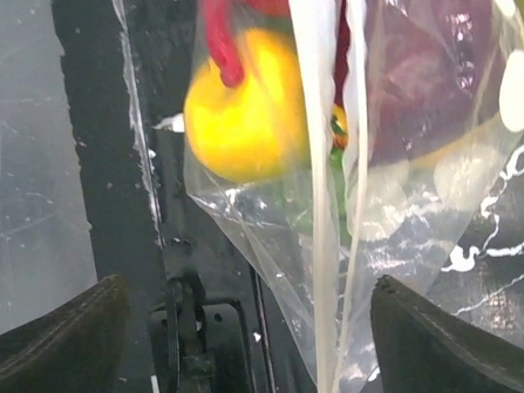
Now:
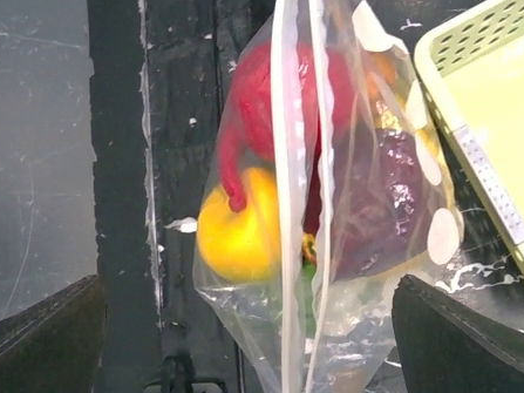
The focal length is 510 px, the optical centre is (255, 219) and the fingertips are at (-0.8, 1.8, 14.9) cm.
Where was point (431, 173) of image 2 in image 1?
out of view
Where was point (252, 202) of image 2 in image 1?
[252, 71]
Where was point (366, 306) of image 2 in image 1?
[412, 199]
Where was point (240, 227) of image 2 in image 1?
[239, 107]
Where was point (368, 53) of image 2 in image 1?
out of view
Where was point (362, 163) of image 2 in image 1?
out of view
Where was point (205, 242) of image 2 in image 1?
[196, 133]
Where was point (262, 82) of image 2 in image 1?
out of view
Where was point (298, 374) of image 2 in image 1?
[331, 294]
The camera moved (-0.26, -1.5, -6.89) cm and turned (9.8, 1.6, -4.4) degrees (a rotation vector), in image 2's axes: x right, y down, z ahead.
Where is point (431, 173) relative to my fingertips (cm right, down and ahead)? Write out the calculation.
In image 1: out of view, so can't triangulate
Estimated depth: about 26.1 cm
Right of the camera = (x - centre x) * depth / focal length = (431 - 255) * 26.1 / 510 = 9.0 cm
Down from the camera = (y - centre y) * depth / focal length = (173 - 219) * 26.1 / 510 = -2.4 cm
From the fingertips = (right, down, depth) - fingertips = (9.0, -2.4, 26.1) - (-0.8, 1.8, 14.9) = (9.8, -4.2, 11.2) cm
Would closing now pinch that exact spot? no
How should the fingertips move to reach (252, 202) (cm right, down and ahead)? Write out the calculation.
In image 1: (252, 71)
Lens distortion: small
Without the rotation = (252, 71) rotated by (-9.8, -1.6, 4.4) degrees = (246, 162)
Disparity in y = 162 - 202 = -40 px
Pixels from centre = 162 - 219 = -57 px
Depth = (focal length * move down - pixels from centre * move ahead) / disparity = (510 * (-1.5) - (-57) * (-6.89)) / (-40) = (-765 - 392.73) / (-40) = -1157.73 / (-40) = 28.9 cm
Right of the camera = (x - centre x) * depth / focal length = (252 - 255) * 28.9 / 510 = -0.2 cm
Down from the camera = (y - centre y) * depth / focal length = (202 - 219) * 28.9 / 510 = -1.0 cm
From the fingertips = (right, down, depth) - fingertips = (-0.2, -1.0, 28.9) - (-0.8, 1.8, 14.9) = (0.6, -2.8, 14.0) cm
Would closing now pinch that exact spot? no
